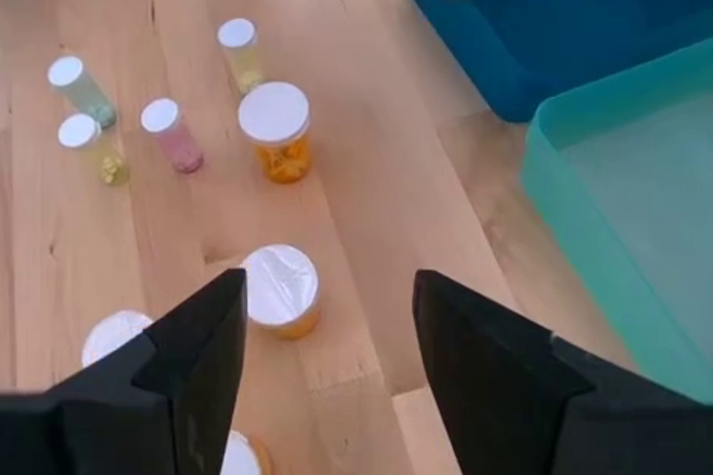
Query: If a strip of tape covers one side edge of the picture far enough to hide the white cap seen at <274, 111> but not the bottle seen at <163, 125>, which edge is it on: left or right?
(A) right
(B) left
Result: (A) right
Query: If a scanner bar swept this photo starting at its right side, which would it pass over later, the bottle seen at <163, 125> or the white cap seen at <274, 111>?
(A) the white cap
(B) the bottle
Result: (B) the bottle
